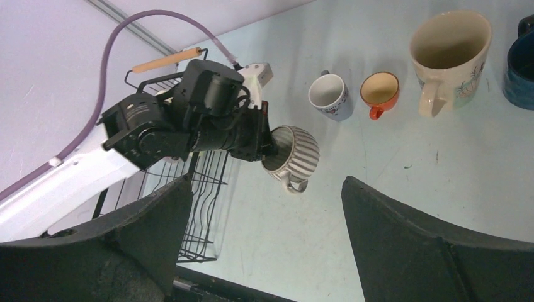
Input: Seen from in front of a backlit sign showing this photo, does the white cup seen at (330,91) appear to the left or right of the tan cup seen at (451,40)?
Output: left
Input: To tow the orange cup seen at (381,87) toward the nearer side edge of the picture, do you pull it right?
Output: yes
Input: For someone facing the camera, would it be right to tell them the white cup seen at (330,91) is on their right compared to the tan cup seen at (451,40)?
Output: yes
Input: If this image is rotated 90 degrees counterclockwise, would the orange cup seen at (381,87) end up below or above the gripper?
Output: above
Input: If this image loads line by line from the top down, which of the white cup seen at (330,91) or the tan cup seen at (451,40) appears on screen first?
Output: the tan cup
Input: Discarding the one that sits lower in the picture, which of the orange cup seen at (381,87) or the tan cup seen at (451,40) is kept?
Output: the tan cup
